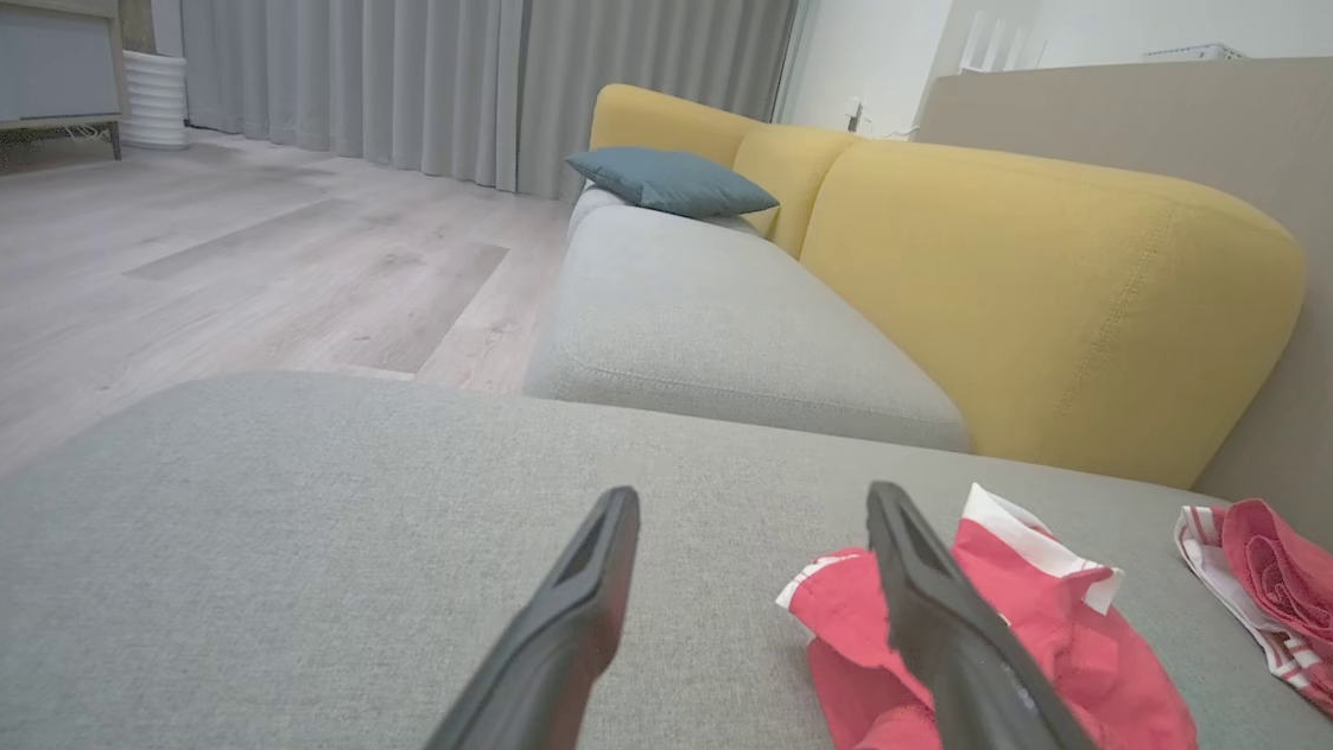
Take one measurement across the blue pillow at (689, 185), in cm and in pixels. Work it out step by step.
Real size: about 64.4 cm
Edge pixels: (569, 157), (775, 205)
Size in pixels = sqrt((775 - 569)^2 + (205 - 157)^2) = 212 px
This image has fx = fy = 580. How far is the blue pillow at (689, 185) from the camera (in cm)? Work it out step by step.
Distance from the camera = focal length * real size / size in pixels = 580 * 64.4 / 212 = 176.2 cm
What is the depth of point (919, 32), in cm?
179.9
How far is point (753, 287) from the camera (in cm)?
95.5
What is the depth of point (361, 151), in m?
3.151
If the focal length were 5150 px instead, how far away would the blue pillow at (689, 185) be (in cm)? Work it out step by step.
Distance from the camera = focal length * real size / size in pixels = 5150 * 64.4 / 212 = 1564.4 cm
